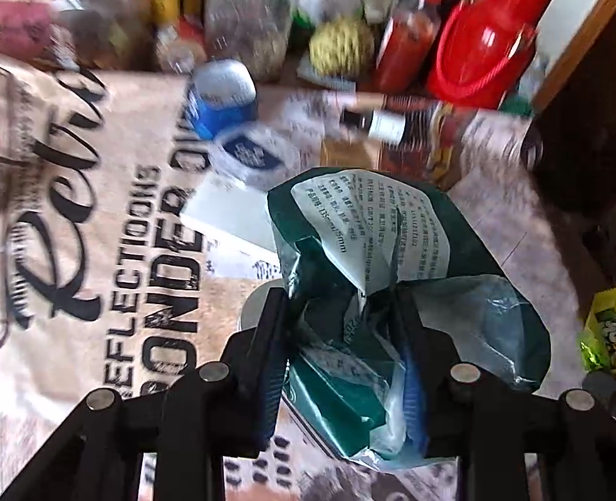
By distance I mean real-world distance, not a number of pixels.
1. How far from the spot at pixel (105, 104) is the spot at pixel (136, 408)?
The segment joining the spot at pixel (136, 408) and the spot at pixel (105, 104) has a length of 34.9 cm.
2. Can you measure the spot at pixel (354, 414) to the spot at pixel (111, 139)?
The Euclidean distance from the spot at pixel (354, 414) to the spot at pixel (111, 139) measures 33.1 cm.
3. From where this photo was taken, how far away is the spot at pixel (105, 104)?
The estimated depth of the spot at pixel (105, 104) from the camera is 32.7 cm.
